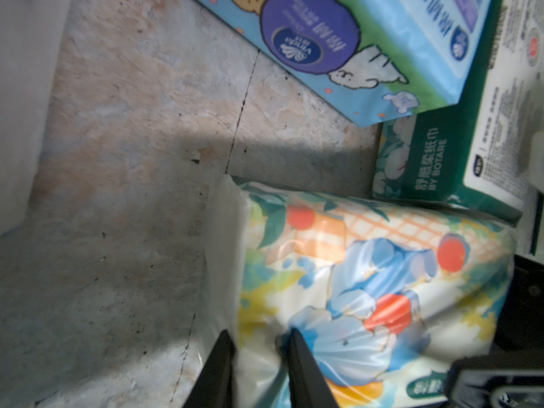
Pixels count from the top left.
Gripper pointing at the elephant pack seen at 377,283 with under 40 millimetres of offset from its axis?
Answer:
no
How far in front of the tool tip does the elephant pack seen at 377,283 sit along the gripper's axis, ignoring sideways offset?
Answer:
8 millimetres
